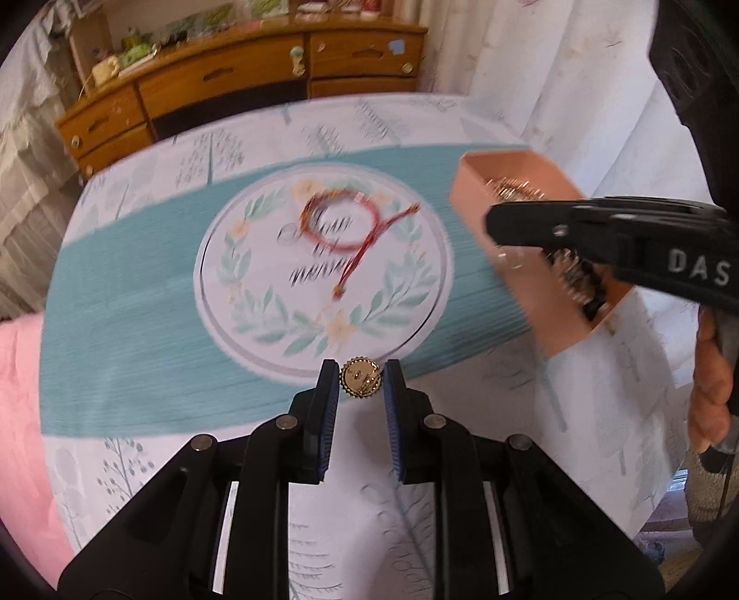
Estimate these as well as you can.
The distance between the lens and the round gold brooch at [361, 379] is 12.6 cm.
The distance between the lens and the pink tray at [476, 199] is 21.0 cm.
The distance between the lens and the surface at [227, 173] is 25.7 cm.
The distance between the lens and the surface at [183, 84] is 50.6 cm.
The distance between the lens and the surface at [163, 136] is 61.8 cm.
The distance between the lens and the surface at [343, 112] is 32.4 cm.
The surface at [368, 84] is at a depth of 69.9 cm.
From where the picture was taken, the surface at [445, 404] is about 16.4 cm away.
